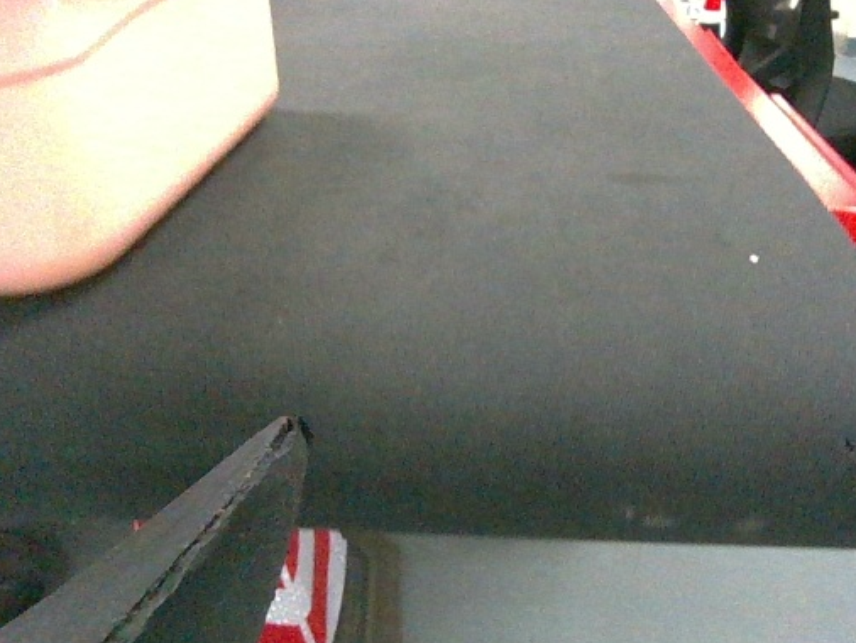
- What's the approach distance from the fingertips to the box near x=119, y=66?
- Roughly 21.3 centimetres
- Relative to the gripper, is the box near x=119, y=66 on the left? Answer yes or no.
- Yes
